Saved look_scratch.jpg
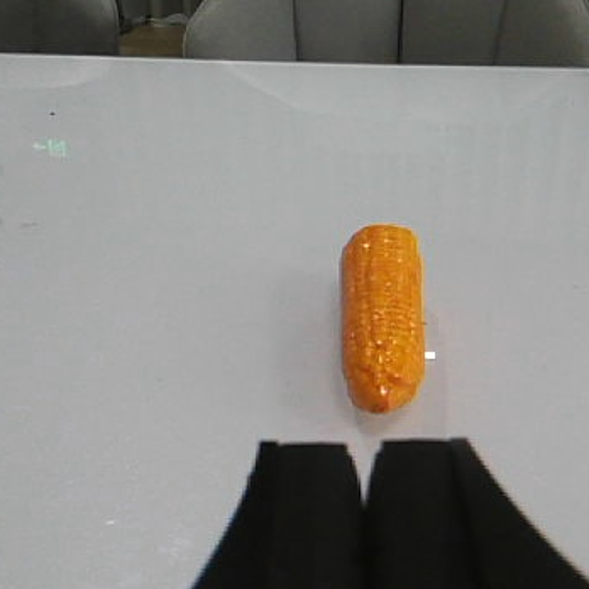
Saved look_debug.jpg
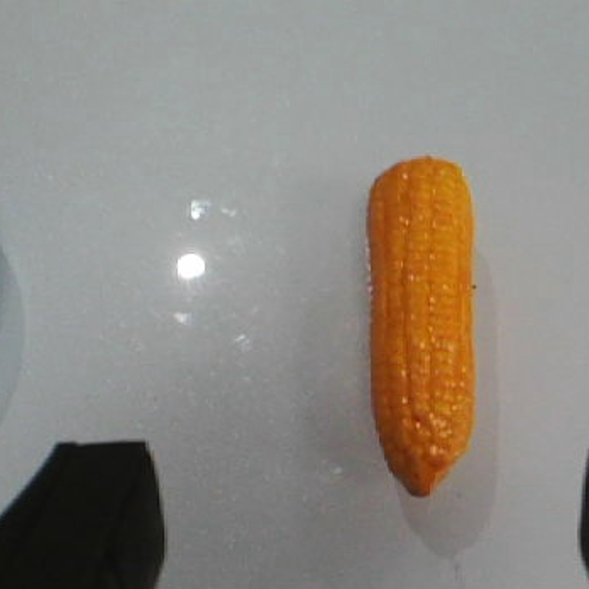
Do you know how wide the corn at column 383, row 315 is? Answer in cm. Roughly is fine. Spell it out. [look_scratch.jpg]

Four centimetres

